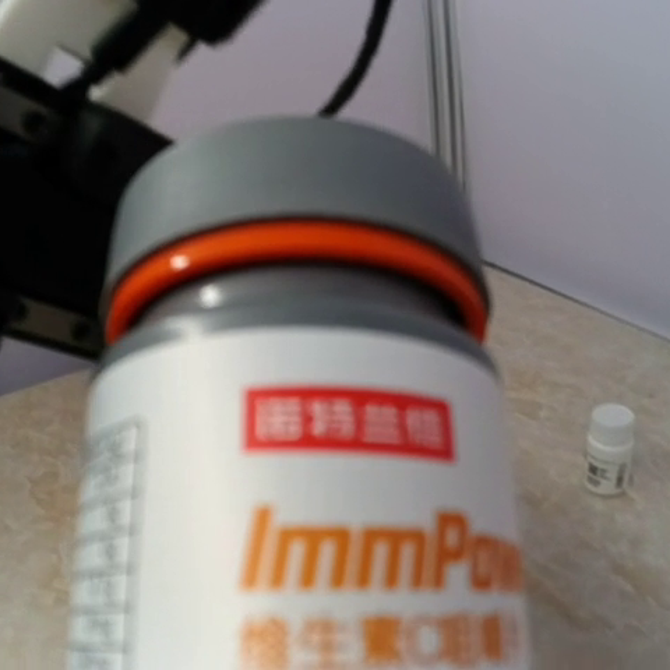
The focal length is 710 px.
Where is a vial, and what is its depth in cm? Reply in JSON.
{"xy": [610, 450], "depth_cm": 44.9}
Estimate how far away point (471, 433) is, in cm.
6.6
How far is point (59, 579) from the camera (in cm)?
45.8
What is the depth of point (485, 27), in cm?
80.2
